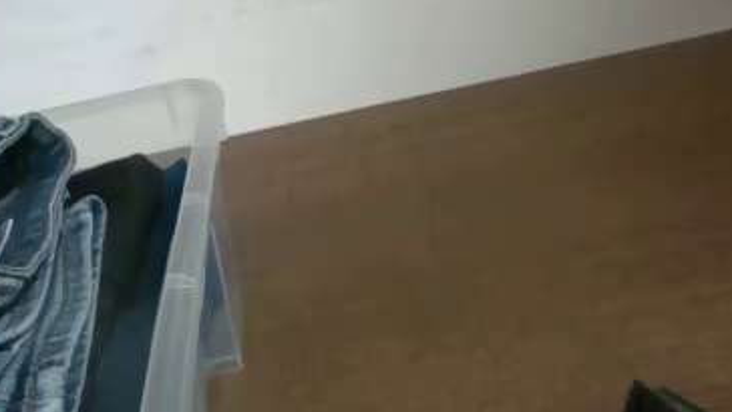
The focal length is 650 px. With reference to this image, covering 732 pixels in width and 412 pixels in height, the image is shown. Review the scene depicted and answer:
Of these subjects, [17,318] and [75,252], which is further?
[75,252]

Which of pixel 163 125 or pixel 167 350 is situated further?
pixel 163 125

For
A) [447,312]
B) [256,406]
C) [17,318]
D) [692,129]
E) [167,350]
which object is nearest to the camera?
[167,350]

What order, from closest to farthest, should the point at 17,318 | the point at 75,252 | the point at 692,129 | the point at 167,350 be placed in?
the point at 167,350, the point at 17,318, the point at 75,252, the point at 692,129

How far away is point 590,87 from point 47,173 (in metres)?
0.48

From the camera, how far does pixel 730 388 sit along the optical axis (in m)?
0.32

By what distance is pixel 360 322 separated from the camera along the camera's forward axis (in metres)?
0.38

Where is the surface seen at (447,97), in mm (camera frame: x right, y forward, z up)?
(74, 635, 103)

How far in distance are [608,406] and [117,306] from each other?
0.723 ft

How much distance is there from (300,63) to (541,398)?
1.277 feet

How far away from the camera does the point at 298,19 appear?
0.58 metres

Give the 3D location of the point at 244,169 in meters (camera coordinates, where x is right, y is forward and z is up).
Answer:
(-0.107, 0.560, 0.032)

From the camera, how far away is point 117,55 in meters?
0.57

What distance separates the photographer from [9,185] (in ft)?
0.91

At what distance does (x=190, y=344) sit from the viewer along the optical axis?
179mm

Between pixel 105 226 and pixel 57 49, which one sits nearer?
pixel 105 226

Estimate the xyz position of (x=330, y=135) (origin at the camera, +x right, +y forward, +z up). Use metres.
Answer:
(-0.034, 0.598, 0.064)

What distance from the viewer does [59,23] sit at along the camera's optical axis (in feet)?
1.77

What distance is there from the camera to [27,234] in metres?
0.25

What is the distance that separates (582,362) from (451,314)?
0.07 metres

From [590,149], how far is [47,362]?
1.382 feet

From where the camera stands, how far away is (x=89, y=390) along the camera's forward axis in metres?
0.21

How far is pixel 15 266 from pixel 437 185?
0.32 meters
